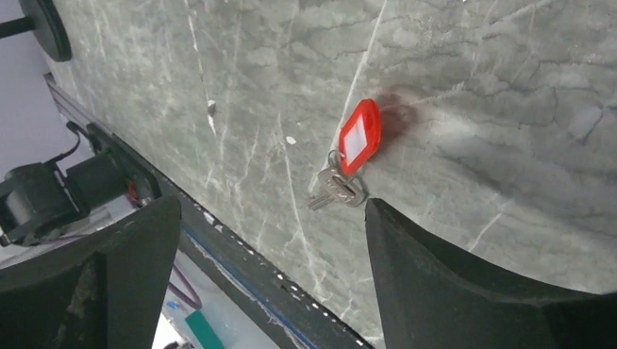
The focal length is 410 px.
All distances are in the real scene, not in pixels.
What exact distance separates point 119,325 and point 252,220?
0.745 ft

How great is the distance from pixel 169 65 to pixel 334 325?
0.227 metres

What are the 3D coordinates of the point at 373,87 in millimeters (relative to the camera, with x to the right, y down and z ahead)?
(26, -36, 168)

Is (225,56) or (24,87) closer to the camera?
(225,56)

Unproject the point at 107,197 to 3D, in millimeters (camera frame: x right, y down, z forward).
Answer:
(-253, 29, 502)

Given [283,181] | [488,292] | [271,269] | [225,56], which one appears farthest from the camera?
[271,269]

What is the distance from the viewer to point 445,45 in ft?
0.448

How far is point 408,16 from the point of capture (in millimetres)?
141

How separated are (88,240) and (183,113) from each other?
23.8 centimetres

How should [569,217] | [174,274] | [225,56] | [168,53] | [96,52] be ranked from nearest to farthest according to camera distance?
[569,217] < [225,56] < [168,53] < [96,52] < [174,274]

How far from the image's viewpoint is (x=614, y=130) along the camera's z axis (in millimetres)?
115

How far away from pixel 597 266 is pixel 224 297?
403 mm

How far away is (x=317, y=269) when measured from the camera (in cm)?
28.1

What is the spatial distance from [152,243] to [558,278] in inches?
5.44

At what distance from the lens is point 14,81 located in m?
0.653

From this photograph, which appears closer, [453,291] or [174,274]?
[453,291]

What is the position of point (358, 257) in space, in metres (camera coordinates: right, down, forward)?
(0.028, 0.047, 0.237)

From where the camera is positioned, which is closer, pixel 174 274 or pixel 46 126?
pixel 174 274

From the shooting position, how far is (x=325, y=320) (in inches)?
12.11

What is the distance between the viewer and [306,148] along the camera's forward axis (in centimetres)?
22.2

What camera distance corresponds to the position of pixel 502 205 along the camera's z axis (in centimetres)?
15.2

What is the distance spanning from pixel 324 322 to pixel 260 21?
0.220m

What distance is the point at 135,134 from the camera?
44.8cm
